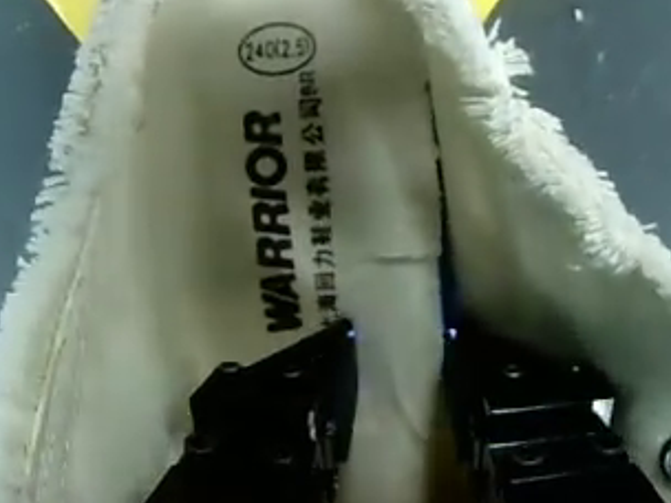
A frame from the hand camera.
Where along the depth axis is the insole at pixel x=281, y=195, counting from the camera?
about 10.7 centimeters
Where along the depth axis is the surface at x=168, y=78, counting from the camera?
about 9.6 centimeters
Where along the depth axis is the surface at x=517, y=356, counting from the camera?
about 9.0 centimeters
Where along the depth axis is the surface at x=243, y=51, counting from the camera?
about 9.6 centimeters
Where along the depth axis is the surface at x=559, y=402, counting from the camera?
about 7.4 centimeters
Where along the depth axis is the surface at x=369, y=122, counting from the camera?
about 10.0 centimeters
